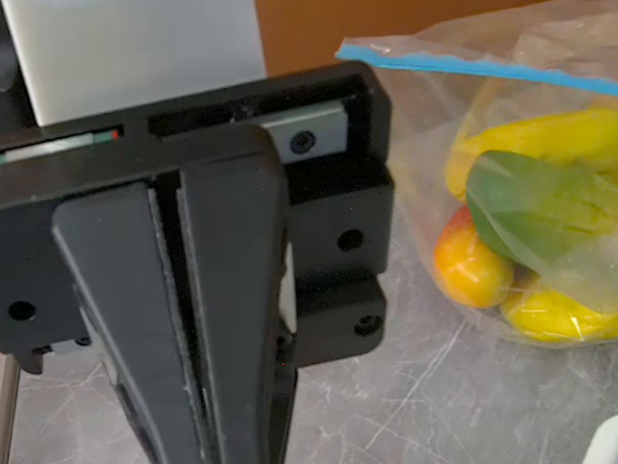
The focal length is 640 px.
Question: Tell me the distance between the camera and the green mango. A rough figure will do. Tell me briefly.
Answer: Roughly 341 millimeters.

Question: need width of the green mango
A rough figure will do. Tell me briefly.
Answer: Something like 77 millimeters.

